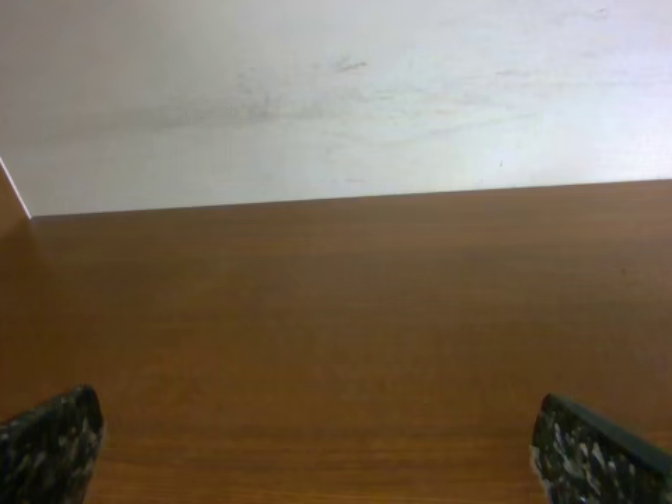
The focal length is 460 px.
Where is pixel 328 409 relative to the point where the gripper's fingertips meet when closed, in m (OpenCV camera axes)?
(-0.003, 0.077, 0.223)

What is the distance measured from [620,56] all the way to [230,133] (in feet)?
1.569

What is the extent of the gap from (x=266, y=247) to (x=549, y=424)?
1.516 feet

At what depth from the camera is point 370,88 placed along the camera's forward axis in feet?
1.843

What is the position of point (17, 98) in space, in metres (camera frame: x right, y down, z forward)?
(-0.436, -0.210, 0.608)

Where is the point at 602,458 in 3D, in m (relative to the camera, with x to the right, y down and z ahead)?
(0.045, 0.035, 0.077)

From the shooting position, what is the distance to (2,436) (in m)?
0.067

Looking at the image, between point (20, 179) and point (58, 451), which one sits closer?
point (58, 451)

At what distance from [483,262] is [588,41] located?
288 mm

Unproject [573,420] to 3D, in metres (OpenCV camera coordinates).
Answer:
(0.044, 0.031, 0.085)

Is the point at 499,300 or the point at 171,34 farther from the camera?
the point at 171,34

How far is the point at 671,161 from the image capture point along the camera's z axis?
1.880 feet

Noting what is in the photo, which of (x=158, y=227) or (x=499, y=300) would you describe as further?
(x=158, y=227)

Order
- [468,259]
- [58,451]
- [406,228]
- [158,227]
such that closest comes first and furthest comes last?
[58,451], [468,259], [406,228], [158,227]

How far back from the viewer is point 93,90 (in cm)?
59.3

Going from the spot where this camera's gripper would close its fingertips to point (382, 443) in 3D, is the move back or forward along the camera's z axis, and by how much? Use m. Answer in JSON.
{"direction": "forward", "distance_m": 0.195}

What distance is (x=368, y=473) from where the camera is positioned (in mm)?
273

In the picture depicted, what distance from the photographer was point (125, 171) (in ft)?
2.130

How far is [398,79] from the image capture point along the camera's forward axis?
55.3cm

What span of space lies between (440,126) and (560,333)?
315 mm

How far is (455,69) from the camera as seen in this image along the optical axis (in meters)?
0.542

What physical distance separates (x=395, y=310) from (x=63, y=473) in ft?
1.124

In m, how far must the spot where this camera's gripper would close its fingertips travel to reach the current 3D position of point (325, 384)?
0.253

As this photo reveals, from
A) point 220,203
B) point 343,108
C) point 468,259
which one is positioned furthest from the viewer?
point 220,203

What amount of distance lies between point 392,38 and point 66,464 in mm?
547

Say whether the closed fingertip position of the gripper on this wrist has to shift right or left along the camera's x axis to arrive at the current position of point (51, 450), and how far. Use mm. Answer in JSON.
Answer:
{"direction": "left", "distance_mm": 46}

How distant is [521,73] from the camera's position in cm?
53.7
